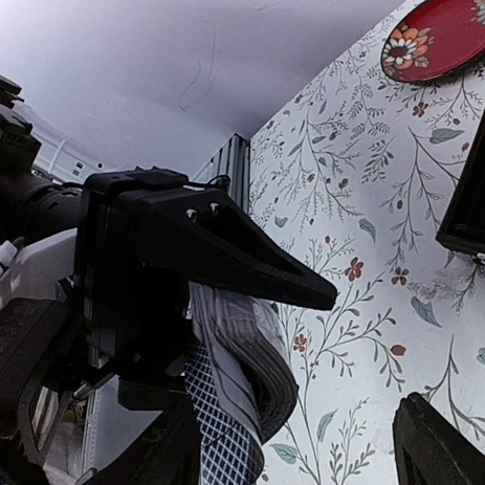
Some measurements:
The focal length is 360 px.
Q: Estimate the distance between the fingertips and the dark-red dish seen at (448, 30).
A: 15 inches, roughly.
